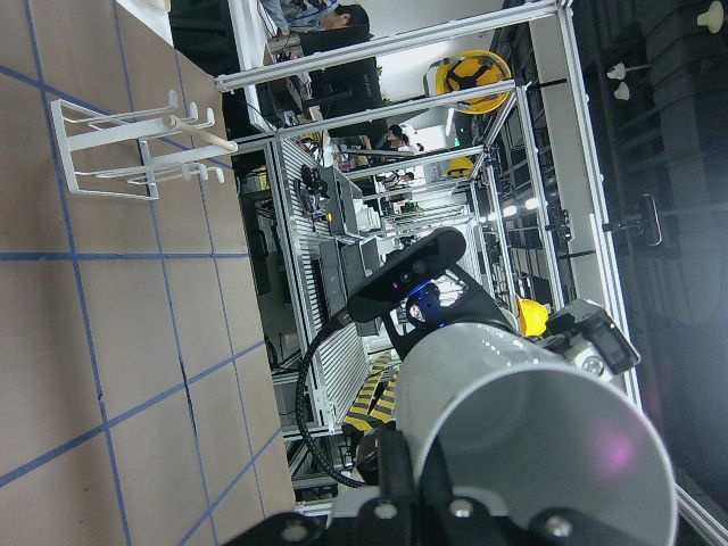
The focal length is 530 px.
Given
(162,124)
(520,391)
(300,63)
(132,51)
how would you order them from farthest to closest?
(300,63), (132,51), (162,124), (520,391)

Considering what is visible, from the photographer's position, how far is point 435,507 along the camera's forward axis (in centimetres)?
11.7

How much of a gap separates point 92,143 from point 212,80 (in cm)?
73.7

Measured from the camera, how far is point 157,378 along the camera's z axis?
0.887 meters

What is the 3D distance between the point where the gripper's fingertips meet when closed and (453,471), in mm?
68

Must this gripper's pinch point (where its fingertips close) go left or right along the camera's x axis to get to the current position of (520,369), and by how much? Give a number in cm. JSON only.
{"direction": "right", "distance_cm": 2.9}

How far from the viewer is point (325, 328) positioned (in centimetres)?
38.6

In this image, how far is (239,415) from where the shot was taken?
1.190m

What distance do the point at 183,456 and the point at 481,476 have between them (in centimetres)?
83.7

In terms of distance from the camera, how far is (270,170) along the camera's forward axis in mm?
2024

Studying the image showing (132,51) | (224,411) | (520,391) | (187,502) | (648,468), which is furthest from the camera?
(224,411)

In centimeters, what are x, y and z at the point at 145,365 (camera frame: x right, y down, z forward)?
(-36.0, 14.7, 85.5)

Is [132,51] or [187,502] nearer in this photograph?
[187,502]

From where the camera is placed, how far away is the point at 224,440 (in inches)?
43.14

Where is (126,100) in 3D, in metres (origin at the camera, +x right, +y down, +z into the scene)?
(-0.430, -0.312, 0.942)

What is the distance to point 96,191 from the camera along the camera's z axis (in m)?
0.802

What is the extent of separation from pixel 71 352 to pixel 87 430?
10.6 cm

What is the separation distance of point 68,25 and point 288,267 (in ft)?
4.249

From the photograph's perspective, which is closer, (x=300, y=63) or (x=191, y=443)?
(x=191, y=443)

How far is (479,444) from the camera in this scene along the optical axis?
22.8 centimetres

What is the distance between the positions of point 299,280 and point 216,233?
79.0 centimetres

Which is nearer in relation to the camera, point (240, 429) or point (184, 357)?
point (184, 357)

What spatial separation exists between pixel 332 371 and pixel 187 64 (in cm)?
135.9

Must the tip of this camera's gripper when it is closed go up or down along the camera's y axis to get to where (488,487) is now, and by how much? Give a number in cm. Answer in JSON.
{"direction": "down", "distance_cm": 2.6}

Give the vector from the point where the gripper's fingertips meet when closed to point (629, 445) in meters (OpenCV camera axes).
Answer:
(0.069, -0.004, 0.004)

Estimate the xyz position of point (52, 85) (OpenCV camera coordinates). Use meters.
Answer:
(-0.447, -0.269, 0.747)

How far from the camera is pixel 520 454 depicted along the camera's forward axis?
0.698 ft
